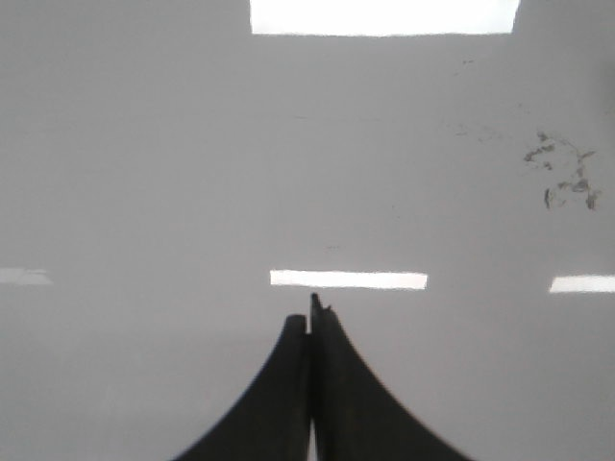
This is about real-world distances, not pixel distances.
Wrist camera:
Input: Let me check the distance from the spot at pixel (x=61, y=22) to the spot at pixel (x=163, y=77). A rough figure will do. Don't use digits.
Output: Nine centimetres
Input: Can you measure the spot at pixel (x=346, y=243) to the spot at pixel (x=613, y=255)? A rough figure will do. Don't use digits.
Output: Nineteen centimetres
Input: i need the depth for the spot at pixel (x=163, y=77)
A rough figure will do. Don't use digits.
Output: Thirty-six centimetres
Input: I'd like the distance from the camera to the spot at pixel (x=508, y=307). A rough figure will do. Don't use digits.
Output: Thirty-three centimetres
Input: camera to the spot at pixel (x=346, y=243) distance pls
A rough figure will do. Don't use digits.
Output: Thirty-four centimetres
